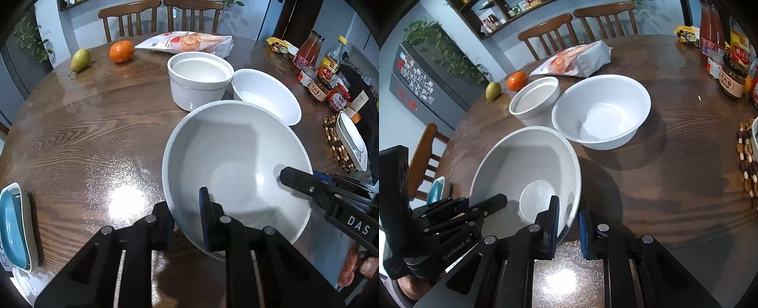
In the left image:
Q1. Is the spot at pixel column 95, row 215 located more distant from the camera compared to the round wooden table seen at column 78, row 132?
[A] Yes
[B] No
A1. B

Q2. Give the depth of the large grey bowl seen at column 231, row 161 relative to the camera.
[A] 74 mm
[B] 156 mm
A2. B

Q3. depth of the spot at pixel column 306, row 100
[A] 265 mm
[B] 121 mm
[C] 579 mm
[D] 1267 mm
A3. A

